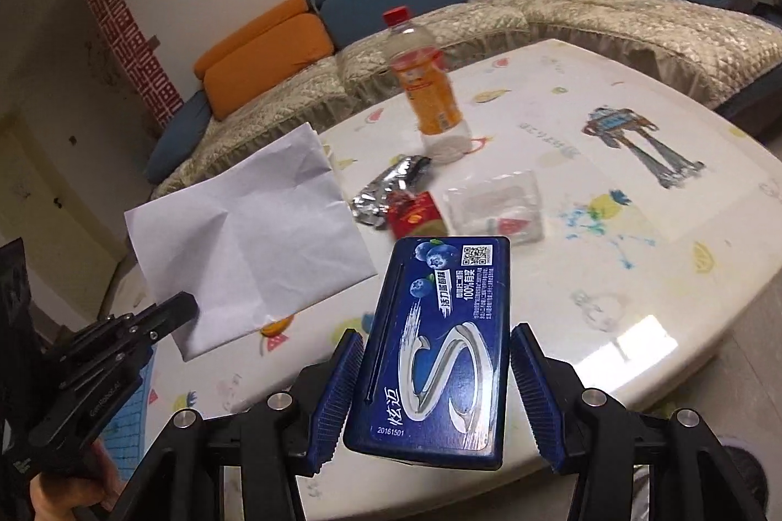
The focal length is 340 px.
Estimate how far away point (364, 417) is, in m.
0.092
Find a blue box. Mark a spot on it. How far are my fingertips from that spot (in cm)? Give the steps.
Where the fingertips would meet: pixel (439, 344), depth ≈ 12.9 cm
Blue box: pixel (438, 349), depth ≈ 10.5 cm
Ahead = object depth - fingertip depth = 10.5 - 12.9 = -2.4 cm
Right of the fingertips ≈ -0.1 cm
Down from the fingertips ≈ -0.5 cm
Straight-line distance = √(ahead² + right² + down²) = √((-2.4)² + (-0.1)² + (-0.5)²) = 2.5 cm
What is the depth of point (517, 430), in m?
0.220
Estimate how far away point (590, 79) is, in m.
0.491
